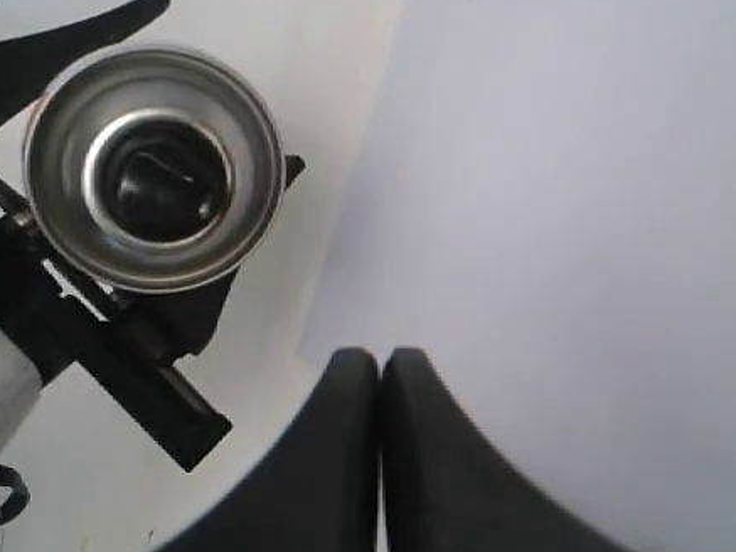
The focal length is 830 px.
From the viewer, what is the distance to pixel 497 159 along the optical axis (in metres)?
0.283

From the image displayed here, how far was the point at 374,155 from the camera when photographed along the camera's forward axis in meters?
0.334

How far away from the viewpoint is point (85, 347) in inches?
10.48

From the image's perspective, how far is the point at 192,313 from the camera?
0.271 meters

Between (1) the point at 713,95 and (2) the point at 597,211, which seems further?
(2) the point at 597,211

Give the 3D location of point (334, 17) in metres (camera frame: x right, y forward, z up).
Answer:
(-0.015, 0.367, 0.116)

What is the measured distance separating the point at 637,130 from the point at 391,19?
0.431 ft

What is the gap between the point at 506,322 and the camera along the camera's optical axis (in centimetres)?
27.3

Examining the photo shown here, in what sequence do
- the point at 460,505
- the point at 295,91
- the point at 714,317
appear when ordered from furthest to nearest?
the point at 295,91 > the point at 714,317 > the point at 460,505

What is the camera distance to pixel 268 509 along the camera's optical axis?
0.076 meters

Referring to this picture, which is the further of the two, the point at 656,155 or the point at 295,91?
the point at 295,91

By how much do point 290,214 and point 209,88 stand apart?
0.474 ft

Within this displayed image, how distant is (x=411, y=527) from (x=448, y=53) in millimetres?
258

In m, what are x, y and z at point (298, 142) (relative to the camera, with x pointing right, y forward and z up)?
(-0.031, 0.375, 0.061)

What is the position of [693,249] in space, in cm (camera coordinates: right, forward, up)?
(8.8, 22.7, 0.7)

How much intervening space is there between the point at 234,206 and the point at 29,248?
67 mm

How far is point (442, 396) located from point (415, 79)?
0.237 meters

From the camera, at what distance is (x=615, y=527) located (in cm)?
23.6

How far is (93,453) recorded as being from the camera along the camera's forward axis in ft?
1.606

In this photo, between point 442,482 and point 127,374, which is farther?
point 127,374

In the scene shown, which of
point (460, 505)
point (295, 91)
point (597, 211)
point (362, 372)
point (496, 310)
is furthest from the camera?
point (295, 91)

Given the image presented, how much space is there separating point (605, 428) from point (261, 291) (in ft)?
0.614

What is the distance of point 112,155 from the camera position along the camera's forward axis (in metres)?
0.229
